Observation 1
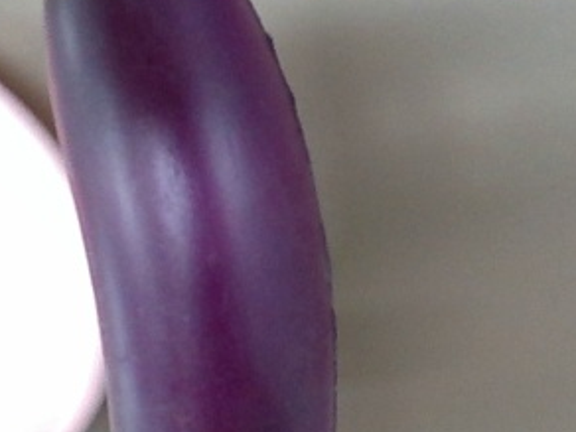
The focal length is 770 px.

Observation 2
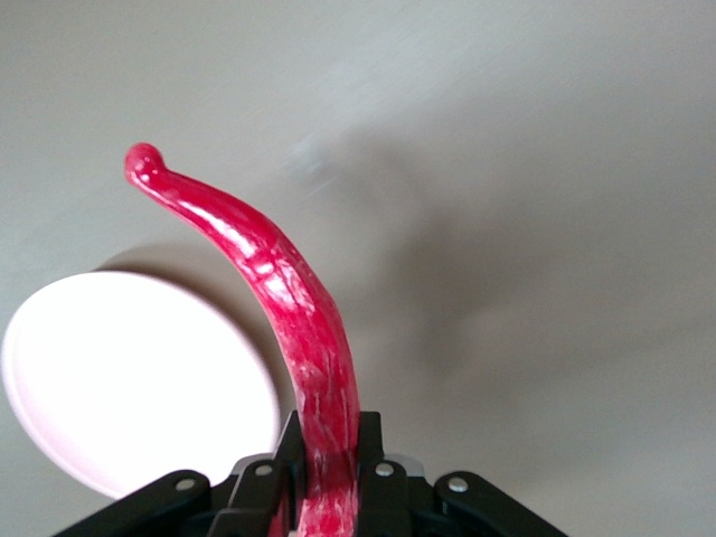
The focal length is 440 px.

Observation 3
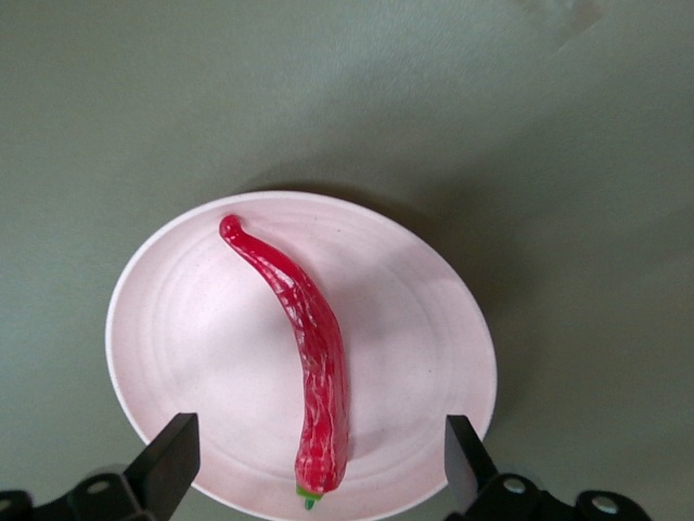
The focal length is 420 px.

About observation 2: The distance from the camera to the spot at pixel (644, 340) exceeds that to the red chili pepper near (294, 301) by 142 mm.
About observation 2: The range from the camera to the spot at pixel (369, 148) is 247 mm.
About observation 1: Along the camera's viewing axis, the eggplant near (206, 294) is 112 mm out.
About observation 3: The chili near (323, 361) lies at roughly 208 mm from the camera.
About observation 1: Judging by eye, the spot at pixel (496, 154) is 259 mm from the camera.
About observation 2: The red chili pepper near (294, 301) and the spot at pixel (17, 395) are 315 mm apart.
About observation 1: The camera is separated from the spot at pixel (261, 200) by 113 mm.
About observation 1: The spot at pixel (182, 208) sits 109 mm from the camera.
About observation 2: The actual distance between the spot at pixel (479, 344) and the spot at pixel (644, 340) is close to 100 mm.
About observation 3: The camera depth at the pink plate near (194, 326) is 226 mm.
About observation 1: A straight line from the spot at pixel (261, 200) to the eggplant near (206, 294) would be 16 mm long.
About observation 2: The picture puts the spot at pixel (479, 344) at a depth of 281 mm.
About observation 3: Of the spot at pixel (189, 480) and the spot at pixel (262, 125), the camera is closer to the spot at pixel (189, 480).
